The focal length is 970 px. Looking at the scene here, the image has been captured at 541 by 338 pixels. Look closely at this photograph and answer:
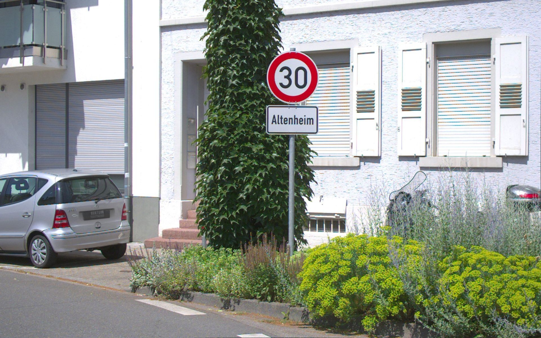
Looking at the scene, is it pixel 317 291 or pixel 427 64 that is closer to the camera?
pixel 317 291

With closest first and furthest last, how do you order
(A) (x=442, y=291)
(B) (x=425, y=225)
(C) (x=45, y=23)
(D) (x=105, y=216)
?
(A) (x=442, y=291) < (B) (x=425, y=225) < (D) (x=105, y=216) < (C) (x=45, y=23)

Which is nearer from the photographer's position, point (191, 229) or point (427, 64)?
point (427, 64)

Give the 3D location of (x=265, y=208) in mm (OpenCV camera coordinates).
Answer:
(-44, 513, 11639)

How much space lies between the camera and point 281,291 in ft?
33.6

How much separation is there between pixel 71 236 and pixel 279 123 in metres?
5.77

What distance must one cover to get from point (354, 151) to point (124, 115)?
5.41 m

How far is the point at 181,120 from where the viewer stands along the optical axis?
18945mm

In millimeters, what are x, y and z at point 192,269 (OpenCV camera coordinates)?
(-918, 1243, 11597)

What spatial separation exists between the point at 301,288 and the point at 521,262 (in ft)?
7.65

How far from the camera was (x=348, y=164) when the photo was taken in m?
16.9

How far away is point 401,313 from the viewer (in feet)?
28.7

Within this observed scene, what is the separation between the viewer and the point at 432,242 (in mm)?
9691

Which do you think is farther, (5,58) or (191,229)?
(5,58)

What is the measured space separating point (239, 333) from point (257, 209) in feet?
8.96

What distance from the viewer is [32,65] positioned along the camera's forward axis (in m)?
19.9

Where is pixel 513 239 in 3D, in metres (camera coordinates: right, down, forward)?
(2.38, 0.71, 9.37)

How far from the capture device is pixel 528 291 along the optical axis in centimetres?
808

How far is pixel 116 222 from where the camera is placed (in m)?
16.0

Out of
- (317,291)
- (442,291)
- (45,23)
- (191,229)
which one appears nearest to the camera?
(442,291)

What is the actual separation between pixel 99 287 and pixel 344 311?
529 cm

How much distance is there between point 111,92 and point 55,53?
4.81 feet

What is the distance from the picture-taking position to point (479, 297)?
808 centimetres
